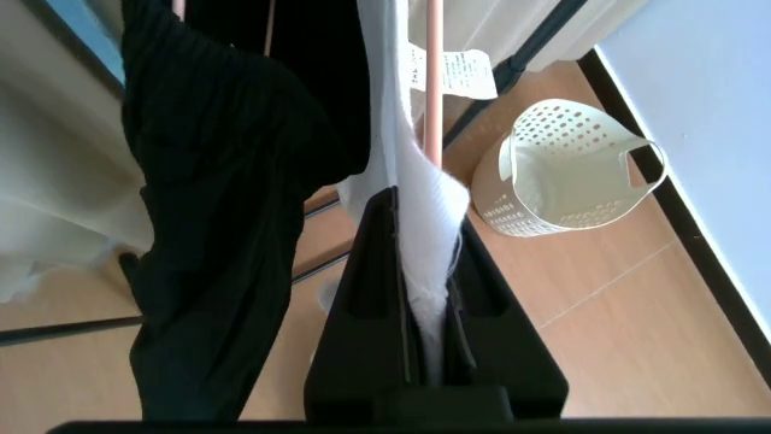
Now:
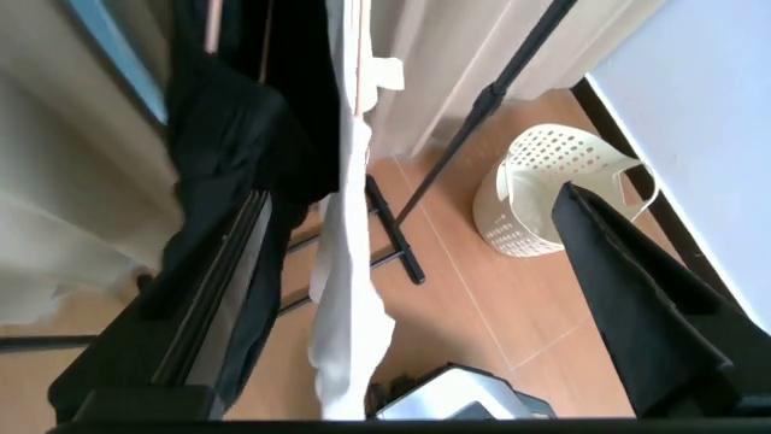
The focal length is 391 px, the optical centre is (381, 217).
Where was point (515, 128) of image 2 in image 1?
[519, 102]
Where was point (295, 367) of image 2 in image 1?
[287, 347]
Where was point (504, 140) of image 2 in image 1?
[506, 115]
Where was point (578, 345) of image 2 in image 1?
[573, 326]
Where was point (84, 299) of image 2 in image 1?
[64, 277]
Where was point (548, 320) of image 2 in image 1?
[544, 301]
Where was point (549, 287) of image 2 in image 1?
[547, 268]
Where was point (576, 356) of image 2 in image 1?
[570, 337]
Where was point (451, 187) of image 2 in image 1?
[452, 166]
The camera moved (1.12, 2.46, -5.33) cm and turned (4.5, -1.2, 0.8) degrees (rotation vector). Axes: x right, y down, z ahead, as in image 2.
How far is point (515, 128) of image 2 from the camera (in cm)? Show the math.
Match in image 1: (519, 102)
Lens distortion: small
Corrected for the turn = (519, 102) rotated by (-4.5, 1.2, -0.8) degrees = (524, 132)
Shift in x = 524 − 515 = 9 px, too small to triangulate
Estimated depth ≈ 154.0 cm
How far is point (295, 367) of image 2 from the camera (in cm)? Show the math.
Match in image 1: (287, 347)
Lens distortion: small
Corrected for the turn = (287, 347) rotated by (-4.5, 1.2, -0.8) degrees = (295, 383)
Shift in y = 383 − 367 = 16 px
Pixels from centre = 383 − 217 = 166 px
Depth = (focal length × move down − pixels from centre × move ahead) / shift = (391 × 2.46 − 166 × (-5.33)) / 16 = (961.86 − (-884.78)) / 16 = 1846.64 / 16 = 115.4 cm
